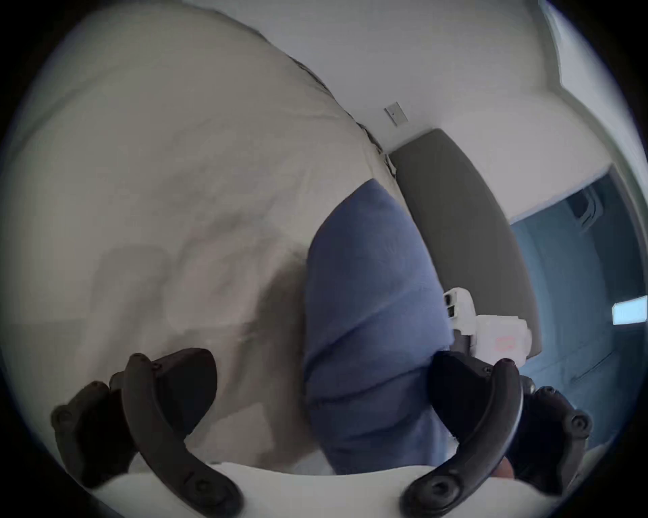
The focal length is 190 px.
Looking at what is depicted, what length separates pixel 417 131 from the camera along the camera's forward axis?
1.074 meters

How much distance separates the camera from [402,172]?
1.131 metres

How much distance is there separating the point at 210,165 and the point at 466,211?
43.00 inches

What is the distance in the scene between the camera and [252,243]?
0.449 feet

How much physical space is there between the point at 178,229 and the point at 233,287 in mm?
51

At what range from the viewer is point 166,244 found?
3.37 inches

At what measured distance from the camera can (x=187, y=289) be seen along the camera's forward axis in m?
0.089

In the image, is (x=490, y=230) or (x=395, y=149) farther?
(x=395, y=149)

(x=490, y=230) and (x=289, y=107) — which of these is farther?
(x=490, y=230)

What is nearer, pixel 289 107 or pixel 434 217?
pixel 289 107

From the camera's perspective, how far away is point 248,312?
0.115 meters

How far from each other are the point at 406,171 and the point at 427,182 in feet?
0.594

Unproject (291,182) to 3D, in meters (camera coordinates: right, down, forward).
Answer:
(-0.037, -0.087, 0.204)

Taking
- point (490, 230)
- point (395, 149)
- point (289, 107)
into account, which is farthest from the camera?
point (395, 149)

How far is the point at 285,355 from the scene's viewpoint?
0.123m

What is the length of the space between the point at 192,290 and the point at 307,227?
132mm

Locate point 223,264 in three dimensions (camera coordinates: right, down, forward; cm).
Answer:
(-6.5, 0.3, 11.3)

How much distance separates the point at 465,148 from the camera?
2.960ft

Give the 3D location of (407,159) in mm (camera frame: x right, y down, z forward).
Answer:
(574, -691, 1122)

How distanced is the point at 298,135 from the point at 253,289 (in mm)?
264

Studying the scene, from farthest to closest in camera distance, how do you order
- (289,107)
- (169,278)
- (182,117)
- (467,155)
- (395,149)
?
(395,149), (467,155), (289,107), (182,117), (169,278)

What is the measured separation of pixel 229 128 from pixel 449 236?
1.014 metres

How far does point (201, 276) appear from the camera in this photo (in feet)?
0.322
